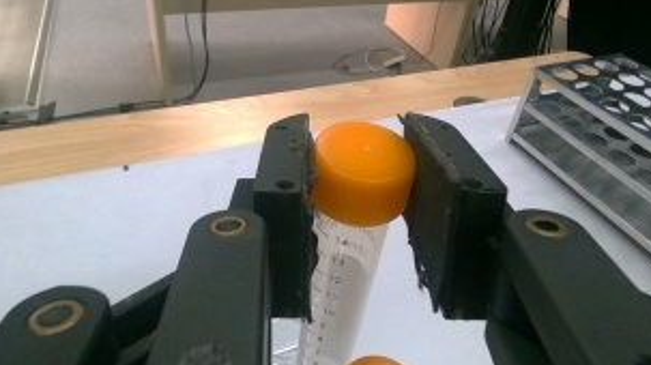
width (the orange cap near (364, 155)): 2.0 cm
